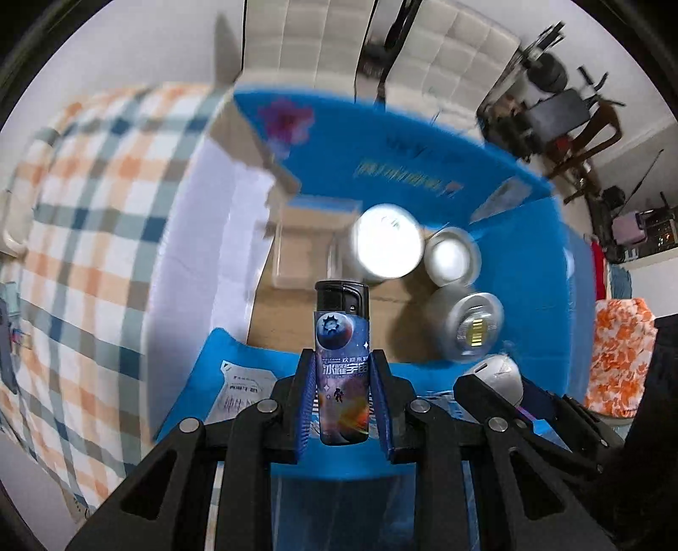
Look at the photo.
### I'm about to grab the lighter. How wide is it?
About 2.4 cm

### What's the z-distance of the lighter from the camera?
About 11.0 cm

